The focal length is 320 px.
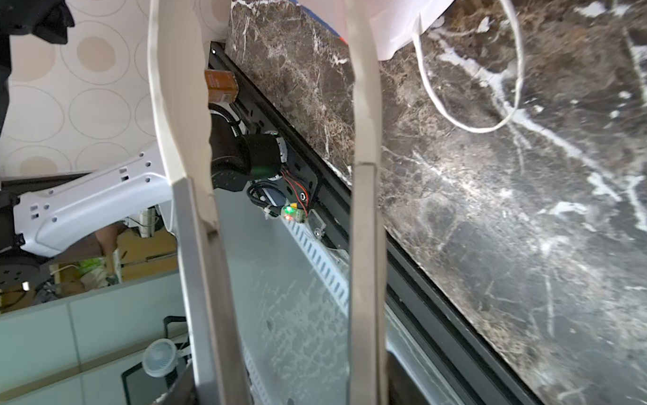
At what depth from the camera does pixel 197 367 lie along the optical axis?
7.3cm

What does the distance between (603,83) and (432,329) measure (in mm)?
224

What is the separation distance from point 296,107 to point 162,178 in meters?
0.197

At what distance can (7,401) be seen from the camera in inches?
85.56

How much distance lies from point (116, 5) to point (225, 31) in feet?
0.635

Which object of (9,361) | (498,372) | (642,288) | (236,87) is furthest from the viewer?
(9,361)

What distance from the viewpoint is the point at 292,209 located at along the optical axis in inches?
17.28

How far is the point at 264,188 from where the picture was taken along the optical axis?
48.1 cm

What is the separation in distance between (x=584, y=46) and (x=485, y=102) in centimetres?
6.2

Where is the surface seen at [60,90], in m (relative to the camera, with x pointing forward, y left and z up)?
(0.511, 0.465, 0.184)

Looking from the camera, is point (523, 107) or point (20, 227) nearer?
point (523, 107)

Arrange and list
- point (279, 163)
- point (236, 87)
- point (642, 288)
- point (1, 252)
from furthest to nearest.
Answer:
1. point (236, 87)
2. point (279, 163)
3. point (1, 252)
4. point (642, 288)

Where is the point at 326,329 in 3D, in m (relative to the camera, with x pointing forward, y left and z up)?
(0.445, -0.002, -0.162)

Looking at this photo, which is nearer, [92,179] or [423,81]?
[423,81]

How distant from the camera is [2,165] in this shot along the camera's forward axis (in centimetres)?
52.9

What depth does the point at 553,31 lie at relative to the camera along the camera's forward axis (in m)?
0.217

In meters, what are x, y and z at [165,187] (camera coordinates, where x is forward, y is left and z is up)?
(0.365, 0.191, 0.017)

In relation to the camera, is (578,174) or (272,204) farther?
(272,204)

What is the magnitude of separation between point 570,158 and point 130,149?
728 mm

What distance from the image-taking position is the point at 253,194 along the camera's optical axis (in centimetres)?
50.5

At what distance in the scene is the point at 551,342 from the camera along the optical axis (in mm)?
248

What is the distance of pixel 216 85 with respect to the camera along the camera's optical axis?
523mm

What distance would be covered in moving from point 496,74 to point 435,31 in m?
0.064
